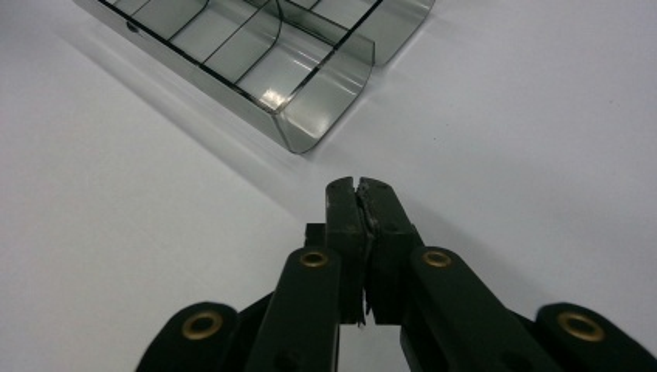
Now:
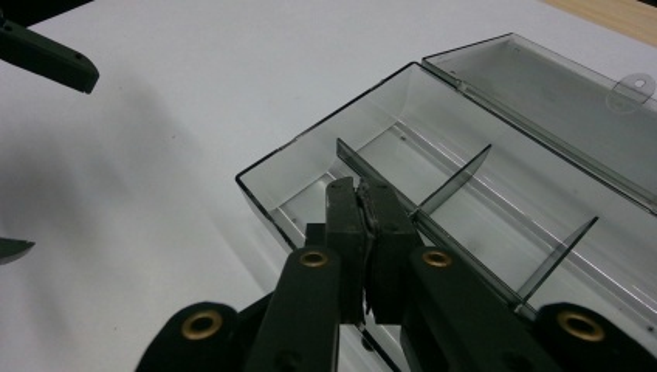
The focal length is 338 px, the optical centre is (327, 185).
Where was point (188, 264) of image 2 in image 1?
[37, 65]
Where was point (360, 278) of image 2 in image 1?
on the gripper
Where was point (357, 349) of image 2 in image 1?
[174, 82]
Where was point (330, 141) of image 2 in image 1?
out of view
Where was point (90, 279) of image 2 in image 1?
out of view
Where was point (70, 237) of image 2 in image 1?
out of view
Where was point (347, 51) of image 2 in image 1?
out of view
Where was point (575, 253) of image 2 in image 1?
out of view
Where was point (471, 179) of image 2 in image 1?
out of view
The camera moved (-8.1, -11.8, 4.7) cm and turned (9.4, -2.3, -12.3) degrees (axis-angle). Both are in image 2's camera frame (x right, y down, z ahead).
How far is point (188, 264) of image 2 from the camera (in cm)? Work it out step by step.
Match in image 1: (37, 65)
Lens distortion: small
Corrected for the turn = (37, 65) rotated by (-9.4, 2.3, 12.3) degrees = (98, 75)
Shift in y = 75 - 264 = -189 px
Pixels from centre = 75 - 185 = -110 px
Depth = (focal length * move down - pixels from centre * move ahead) / shift = (338 * (-11.8) - (-110) * 4.7) / (-189) = (-3988.4 - (-517)) / (-189) = -3471.4 / (-189) = 18.4 cm
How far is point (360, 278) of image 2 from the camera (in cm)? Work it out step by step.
Match in image 1: it moves with the camera, so can't triangulate
Depth ~ 7.8 cm
